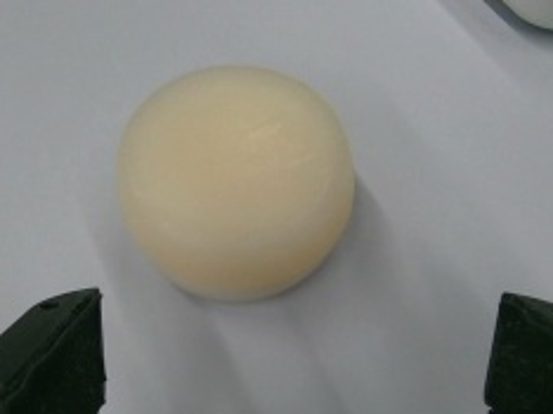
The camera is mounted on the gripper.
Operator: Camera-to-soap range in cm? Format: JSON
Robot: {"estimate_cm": 12.9}
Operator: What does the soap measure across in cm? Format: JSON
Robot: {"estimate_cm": 6.2}
